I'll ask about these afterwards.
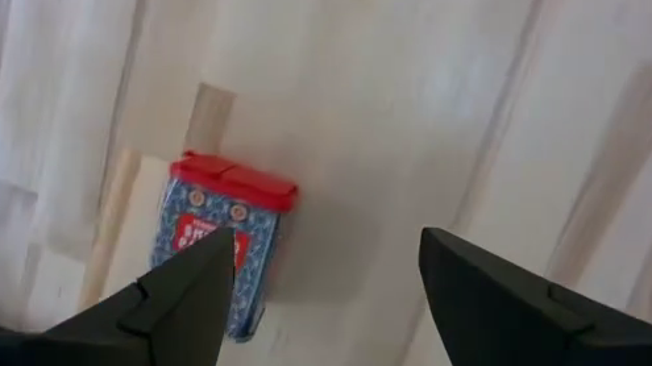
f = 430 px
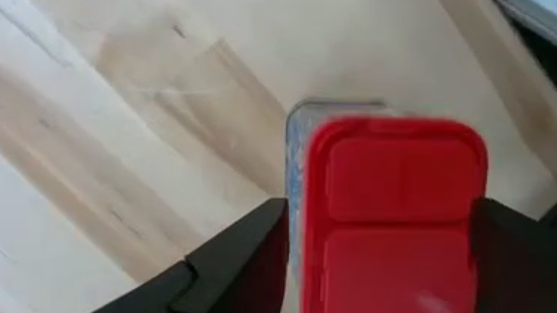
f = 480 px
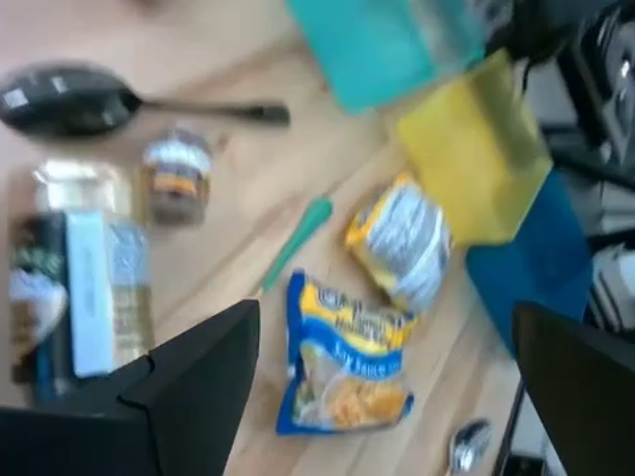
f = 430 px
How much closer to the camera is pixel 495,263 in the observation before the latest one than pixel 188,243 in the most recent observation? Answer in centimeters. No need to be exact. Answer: 20
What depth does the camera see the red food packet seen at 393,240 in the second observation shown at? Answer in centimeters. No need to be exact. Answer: 12
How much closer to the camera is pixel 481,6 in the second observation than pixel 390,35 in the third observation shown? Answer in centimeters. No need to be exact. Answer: 33
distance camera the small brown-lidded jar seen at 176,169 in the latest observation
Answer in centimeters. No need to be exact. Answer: 25
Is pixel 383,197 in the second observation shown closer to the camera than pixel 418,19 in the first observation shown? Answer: yes
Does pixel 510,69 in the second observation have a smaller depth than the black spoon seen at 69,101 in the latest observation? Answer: yes
